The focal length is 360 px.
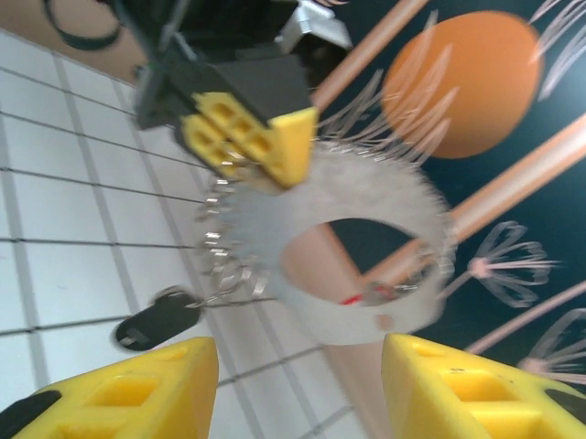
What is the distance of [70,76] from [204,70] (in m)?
0.583

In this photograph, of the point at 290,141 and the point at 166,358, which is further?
the point at 290,141

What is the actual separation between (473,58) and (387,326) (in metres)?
0.517

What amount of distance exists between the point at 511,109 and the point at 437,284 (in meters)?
0.411

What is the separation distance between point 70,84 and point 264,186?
1.862 feet

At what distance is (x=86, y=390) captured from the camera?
65 mm

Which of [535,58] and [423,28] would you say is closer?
[535,58]

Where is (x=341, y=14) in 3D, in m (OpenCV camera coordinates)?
(0.095, -0.406, 0.695)

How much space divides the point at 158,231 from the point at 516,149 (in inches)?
20.38

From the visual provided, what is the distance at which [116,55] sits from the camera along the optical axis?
0.708 meters

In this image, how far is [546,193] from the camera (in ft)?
1.569

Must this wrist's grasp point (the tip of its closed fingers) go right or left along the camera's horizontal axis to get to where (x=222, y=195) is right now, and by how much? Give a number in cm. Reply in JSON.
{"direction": "left", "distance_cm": 3.6}

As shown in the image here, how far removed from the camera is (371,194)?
22.7 cm

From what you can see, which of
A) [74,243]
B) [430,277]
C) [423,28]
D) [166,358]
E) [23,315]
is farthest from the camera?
[423,28]

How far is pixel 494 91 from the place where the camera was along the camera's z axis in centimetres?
52.4

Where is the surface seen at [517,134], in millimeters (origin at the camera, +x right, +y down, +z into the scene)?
(316, -124, 503)

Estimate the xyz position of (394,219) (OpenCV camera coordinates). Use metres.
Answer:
(0.065, -0.002, 0.230)

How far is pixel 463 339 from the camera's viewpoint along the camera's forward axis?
1.710ft

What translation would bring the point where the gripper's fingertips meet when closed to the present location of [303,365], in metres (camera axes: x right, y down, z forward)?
(0.014, 0.181, 0.454)

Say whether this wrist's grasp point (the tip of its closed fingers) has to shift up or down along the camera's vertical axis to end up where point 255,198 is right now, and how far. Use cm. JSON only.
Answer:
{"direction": "up", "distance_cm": 4.7}

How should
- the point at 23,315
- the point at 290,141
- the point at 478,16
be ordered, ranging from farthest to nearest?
the point at 478,16, the point at 23,315, the point at 290,141

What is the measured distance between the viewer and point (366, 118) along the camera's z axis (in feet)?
2.115

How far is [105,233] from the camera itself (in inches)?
17.58

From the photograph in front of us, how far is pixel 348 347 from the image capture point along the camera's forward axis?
24.13 inches

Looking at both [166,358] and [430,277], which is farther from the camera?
[430,277]

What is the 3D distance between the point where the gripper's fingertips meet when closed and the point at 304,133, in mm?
119

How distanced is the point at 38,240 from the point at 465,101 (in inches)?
23.45
